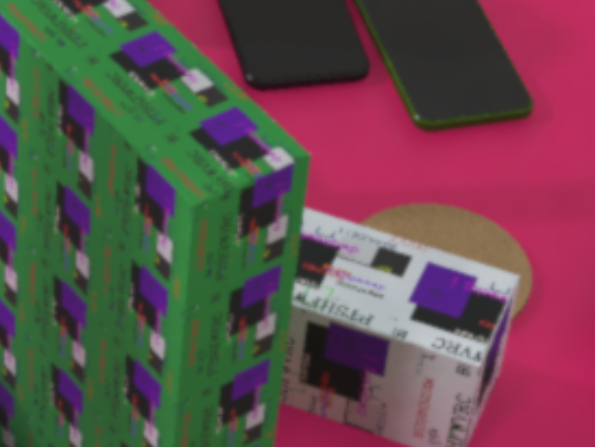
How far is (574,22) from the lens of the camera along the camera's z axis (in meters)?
1.483

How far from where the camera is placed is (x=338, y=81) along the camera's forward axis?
142.0 cm

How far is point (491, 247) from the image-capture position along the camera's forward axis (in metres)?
1.330

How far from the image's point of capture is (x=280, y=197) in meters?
0.957

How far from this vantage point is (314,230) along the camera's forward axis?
4.033 feet

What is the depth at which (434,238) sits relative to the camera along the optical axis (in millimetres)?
1331

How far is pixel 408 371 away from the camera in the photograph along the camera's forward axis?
3.910ft

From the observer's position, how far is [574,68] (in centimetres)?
145.2
